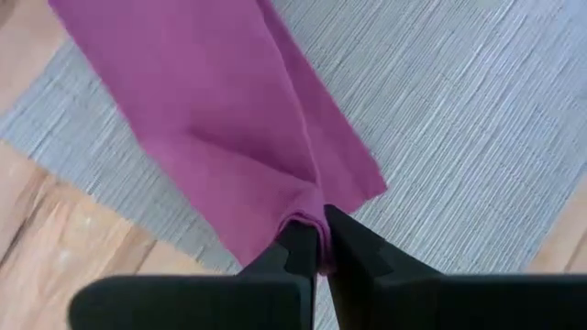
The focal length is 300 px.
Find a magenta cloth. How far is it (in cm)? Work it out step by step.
Location: (243, 131)
Edges: (152, 157), (304, 57)
Apparent span = sqrt((304 - 152)^2 + (157 - 57)^2) = 182 px
True span: about 11.8 cm
Depth = focal length * true span / apparent span = 300 * 11.8 / 182 = 19.5 cm
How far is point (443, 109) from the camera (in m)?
0.23
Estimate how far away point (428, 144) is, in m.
0.22
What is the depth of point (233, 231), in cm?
19.7
